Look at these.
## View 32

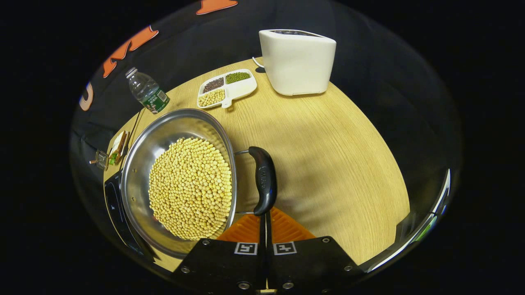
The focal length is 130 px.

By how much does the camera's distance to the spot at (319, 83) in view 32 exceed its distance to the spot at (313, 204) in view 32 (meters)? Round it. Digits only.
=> 0.05
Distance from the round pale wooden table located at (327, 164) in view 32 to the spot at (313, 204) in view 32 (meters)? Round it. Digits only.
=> 0.07
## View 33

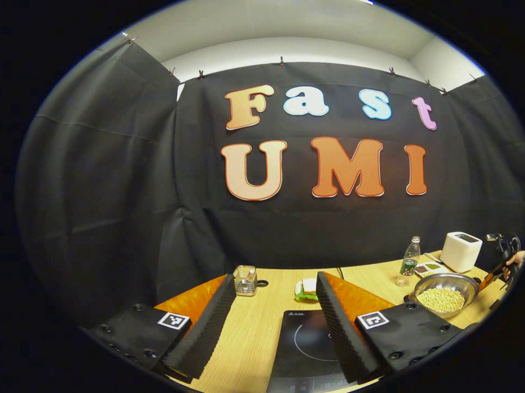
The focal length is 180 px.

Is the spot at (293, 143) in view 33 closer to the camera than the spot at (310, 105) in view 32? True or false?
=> False.
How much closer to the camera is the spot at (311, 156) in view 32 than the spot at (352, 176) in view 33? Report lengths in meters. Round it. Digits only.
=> 0.49
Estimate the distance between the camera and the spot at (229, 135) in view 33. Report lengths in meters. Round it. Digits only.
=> 0.78
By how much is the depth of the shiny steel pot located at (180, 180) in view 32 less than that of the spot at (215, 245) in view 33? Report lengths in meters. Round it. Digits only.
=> 0.65
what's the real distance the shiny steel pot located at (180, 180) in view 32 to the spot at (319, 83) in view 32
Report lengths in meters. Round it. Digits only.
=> 0.33
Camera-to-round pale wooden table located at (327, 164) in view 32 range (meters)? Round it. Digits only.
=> 0.17
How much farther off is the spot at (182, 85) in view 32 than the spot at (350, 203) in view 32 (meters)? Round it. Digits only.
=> 0.24
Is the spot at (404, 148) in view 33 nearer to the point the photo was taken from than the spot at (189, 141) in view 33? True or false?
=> True.
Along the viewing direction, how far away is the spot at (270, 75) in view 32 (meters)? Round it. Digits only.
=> 0.23
